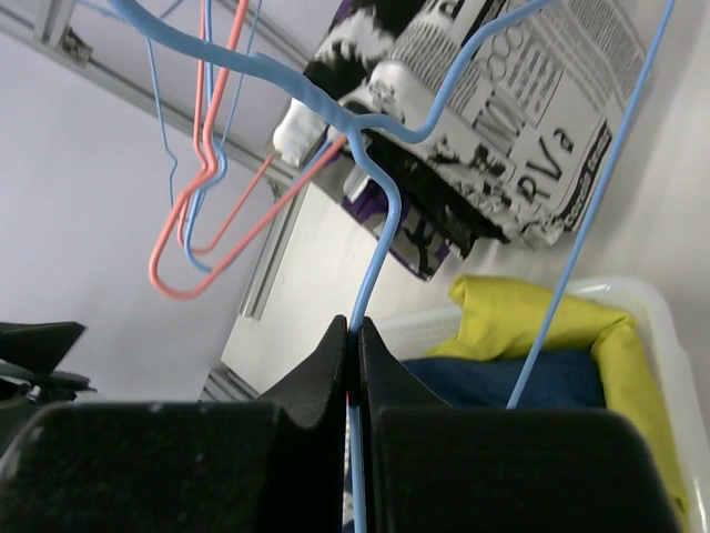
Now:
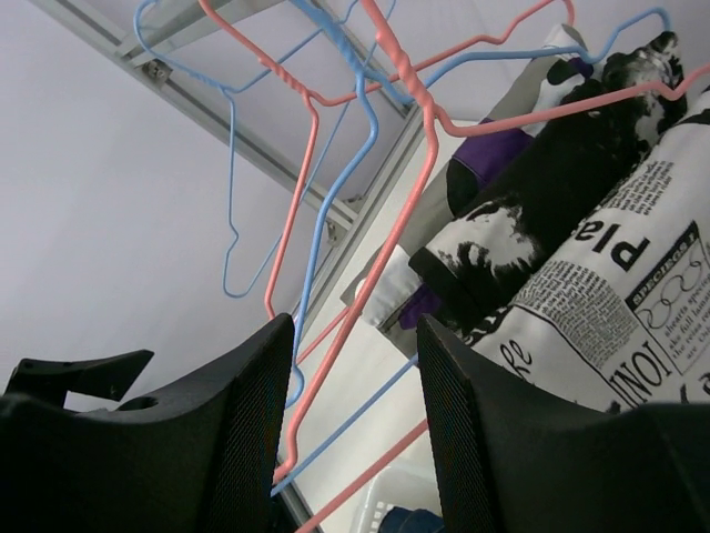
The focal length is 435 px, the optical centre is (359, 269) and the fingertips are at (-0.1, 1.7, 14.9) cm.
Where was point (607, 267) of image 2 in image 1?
[438, 18]
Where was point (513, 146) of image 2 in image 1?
out of view
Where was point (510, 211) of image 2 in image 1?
[367, 10]
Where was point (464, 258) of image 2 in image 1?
[337, 51]
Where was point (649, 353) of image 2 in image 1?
[500, 102]
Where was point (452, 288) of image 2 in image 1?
[333, 77]
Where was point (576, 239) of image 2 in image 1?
[418, 14]
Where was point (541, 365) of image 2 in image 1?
[403, 95]
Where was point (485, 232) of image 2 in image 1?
[351, 32]
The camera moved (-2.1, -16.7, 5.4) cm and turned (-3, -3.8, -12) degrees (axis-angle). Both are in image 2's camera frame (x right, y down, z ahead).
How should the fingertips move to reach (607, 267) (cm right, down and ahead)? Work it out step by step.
In image 1: (438, 18)
Lens distortion: small
Without the rotation = (438, 18) rotated by (3, 3.8, 12) degrees = (527, 8)
Parallax in y = 8 − 267 = -259 px
Pixels from centre = 8 − 269 = -261 px
Depth = (focal length × move down − pixels from centre × move ahead) / parallax = (435 × (-16.7) − (-261) × 5.4) / (-259) = (-7264.5 − (-1409.4)) / (-259) = -5855.1 / (-259) = 22.6 cm
Right of the camera = (x − centre x) × depth / focal length = (607 − 359) × 22.6 / 435 = 12.9 cm
Down from the camera = (y − centre y) × depth / focal length = (267 − 269) × 22.6 / 435 = -0.1 cm
From the fingertips = (right, down, depth) − fingertips = (12.9, -0.1, 22.6) − (-0.1, 1.7, 14.9) = (13.0, -1.8, 7.7) cm
Between the fingers? no
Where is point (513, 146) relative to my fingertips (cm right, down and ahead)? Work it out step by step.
In image 1: out of view, so can't triangulate
Depth ≈ 32.1 cm
Right of the camera = (x − centre x) × depth / focal length = (513 − 359) × 32.1 / 435 = 11.4 cm
Down from the camera = (y − centre y) × depth / focal length = (146 − 269) × 32.1 / 435 = -9.1 cm
From the fingertips = (right, down, depth) − fingertips = (11.4, -9.1, 32.1) − (-0.1, 1.7, 14.9) = (11.5, -10.8, 17.2) cm
Between the fingers? no
